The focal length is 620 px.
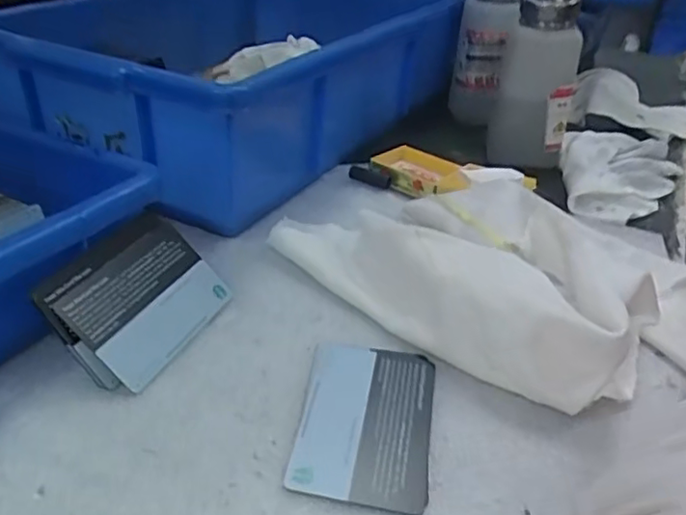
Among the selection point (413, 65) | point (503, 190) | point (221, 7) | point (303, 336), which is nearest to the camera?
point (303, 336)

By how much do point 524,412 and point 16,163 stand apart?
12.64 inches

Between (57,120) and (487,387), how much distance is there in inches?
12.53

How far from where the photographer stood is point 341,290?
0.338 metres

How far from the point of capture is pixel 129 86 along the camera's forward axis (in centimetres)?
33.9

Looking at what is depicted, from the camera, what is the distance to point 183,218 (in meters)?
0.386

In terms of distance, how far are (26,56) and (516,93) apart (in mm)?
337

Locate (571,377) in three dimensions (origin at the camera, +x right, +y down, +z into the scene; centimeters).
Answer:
(9.8, 5.2, 27.1)

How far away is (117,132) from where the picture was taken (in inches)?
15.03

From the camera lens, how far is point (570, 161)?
46.5 centimetres

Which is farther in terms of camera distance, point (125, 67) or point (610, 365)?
point (125, 67)

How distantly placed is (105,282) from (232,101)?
112 mm

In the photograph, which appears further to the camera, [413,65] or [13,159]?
[413,65]

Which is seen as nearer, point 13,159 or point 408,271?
point 408,271

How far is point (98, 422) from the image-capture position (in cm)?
25.3

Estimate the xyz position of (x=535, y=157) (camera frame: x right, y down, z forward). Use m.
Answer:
(0.149, -0.077, 0.496)

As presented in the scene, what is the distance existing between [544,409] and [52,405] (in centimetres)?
21.4

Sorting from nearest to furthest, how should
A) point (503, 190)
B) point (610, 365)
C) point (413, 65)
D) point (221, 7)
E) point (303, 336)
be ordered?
point (610, 365)
point (303, 336)
point (503, 190)
point (413, 65)
point (221, 7)

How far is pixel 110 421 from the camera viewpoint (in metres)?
0.253

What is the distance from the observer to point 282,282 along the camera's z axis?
13.71 inches

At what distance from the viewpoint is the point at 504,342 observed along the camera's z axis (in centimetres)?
27.4

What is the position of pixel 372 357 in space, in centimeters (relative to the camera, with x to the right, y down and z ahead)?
(1.4, 4.8, 29.6)

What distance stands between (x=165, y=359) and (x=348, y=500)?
11.0 cm
